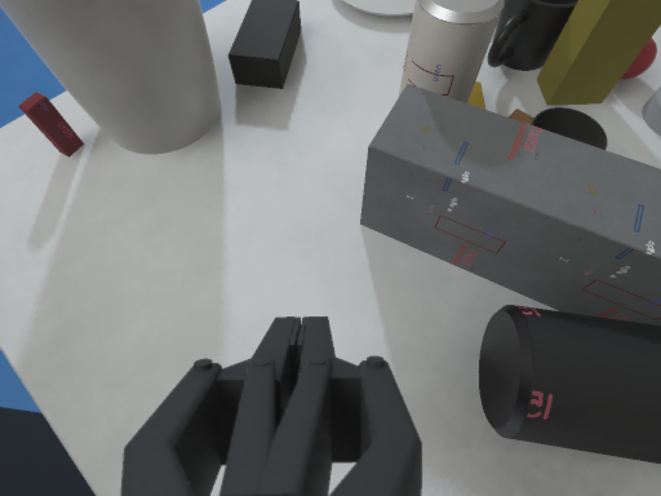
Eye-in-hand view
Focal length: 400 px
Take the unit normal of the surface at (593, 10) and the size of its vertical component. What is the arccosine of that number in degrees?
90 deg

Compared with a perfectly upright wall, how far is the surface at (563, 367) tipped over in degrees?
83 deg

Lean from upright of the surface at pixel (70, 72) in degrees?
2 deg

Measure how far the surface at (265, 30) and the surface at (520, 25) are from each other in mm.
238 mm

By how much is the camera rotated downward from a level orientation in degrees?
62 deg

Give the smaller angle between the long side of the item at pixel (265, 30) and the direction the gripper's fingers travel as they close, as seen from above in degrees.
80 deg

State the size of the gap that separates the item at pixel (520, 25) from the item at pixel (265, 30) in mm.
188 mm

